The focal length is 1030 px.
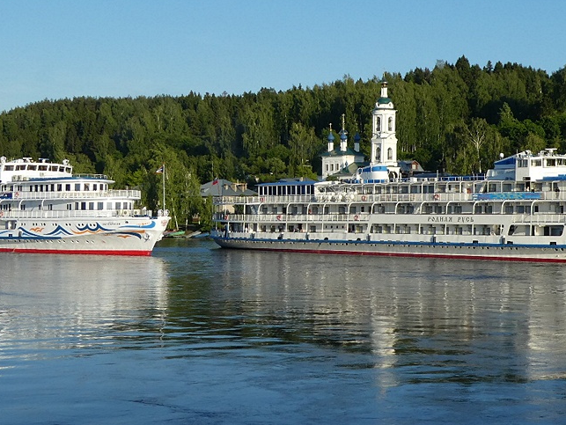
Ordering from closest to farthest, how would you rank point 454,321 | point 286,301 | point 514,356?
1. point 514,356
2. point 454,321
3. point 286,301

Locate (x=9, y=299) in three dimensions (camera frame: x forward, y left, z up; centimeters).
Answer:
(6003, 1551, -490)

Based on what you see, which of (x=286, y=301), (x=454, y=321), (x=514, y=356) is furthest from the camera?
(x=286, y=301)

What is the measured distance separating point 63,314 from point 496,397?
28154 mm

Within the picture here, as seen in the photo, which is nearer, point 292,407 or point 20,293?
point 292,407

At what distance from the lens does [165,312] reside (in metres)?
53.0

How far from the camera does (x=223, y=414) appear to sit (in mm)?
28268

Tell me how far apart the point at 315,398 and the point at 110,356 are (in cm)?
1074

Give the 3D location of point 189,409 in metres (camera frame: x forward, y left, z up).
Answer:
(29.06, 2.55, -5.41)

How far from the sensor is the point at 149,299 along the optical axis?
197ft

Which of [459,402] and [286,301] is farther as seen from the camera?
[286,301]

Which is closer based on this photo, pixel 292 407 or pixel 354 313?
pixel 292 407

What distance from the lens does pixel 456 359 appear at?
3678cm

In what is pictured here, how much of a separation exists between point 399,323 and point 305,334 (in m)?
5.53

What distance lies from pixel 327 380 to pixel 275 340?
951cm

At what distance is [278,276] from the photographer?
78.9 m

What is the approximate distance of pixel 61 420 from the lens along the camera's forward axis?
27.9m

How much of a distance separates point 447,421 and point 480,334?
1689 cm

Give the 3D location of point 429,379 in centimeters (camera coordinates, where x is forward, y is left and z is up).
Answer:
(3273, -462, -527)

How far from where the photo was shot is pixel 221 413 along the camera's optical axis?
1122 inches

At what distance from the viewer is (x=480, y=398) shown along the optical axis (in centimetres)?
2977

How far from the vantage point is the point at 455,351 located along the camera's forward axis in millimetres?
38712

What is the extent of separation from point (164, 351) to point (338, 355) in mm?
6604
